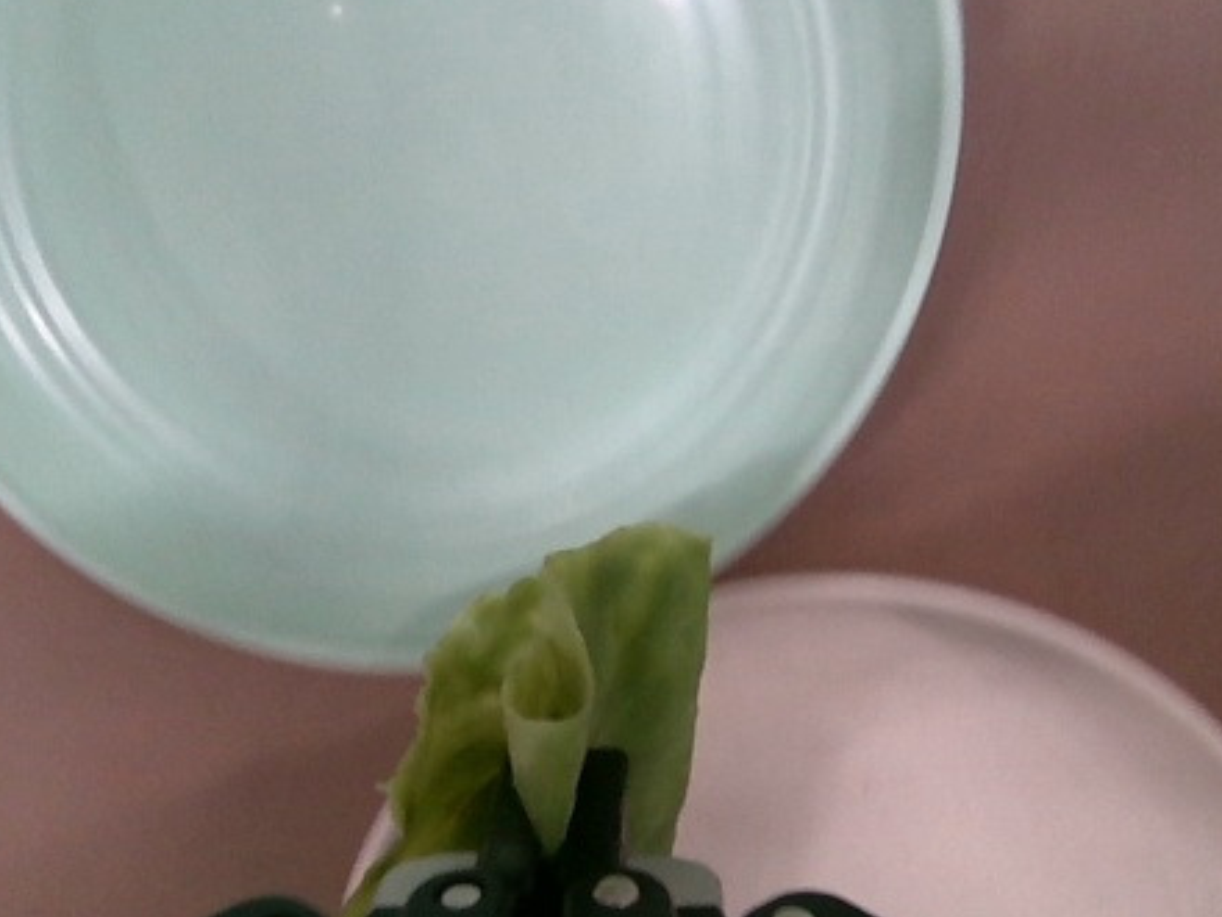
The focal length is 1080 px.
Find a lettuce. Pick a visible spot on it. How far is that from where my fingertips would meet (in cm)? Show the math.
Where the fingertips would meet: pixel (566, 801), depth ≈ 16.4 cm
Lettuce: pixel (570, 662), depth ≈ 14.5 cm
Ahead = object depth − fingertip depth = 14.5 − 16.4 = -1.9 cm
Right of the fingertips ≈ 0.2 cm
Down from the fingertips ≈ -2.6 cm
Distance = √(ahead² + right² + down²) = √((-1.9)² + 0.2² + (-2.6)²) = 3.2 cm
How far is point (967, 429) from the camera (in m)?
0.210
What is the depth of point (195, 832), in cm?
23.6
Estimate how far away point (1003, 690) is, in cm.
20.5
